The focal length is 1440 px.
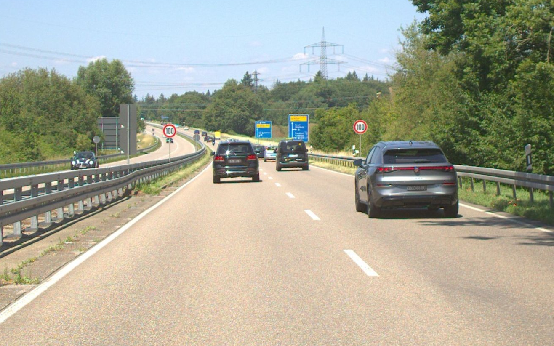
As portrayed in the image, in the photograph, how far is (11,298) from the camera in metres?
14.3

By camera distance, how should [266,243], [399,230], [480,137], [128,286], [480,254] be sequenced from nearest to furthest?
1. [128,286]
2. [480,254]
3. [266,243]
4. [399,230]
5. [480,137]

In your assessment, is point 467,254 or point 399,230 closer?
point 467,254

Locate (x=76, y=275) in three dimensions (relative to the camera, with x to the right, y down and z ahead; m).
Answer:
(-2.33, 1.19, 16.71)

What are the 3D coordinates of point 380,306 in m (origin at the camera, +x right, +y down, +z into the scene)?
(0.97, 1.24, 13.56)

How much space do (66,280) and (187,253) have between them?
4.00m

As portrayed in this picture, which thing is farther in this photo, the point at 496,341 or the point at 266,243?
the point at 266,243

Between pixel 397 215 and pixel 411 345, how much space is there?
1694 centimetres

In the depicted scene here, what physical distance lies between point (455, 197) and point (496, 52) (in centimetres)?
2251

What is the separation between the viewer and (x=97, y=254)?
19711mm

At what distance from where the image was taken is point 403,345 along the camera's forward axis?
1108 cm

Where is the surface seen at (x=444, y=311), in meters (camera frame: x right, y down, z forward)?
(1.52, 1.25, 13.10)

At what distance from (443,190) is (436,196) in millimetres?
337

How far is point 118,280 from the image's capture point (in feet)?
52.6

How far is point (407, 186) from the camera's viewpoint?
27375 mm

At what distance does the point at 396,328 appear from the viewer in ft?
39.1

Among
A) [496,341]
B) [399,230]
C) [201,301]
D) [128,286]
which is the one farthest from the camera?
[399,230]

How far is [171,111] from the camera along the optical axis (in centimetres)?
7762

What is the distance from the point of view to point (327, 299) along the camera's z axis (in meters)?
14.3

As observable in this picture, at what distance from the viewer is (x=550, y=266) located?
702 inches

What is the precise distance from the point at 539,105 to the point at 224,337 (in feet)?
120

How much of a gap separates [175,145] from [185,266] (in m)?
59.7

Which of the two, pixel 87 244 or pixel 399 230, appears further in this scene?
pixel 399 230
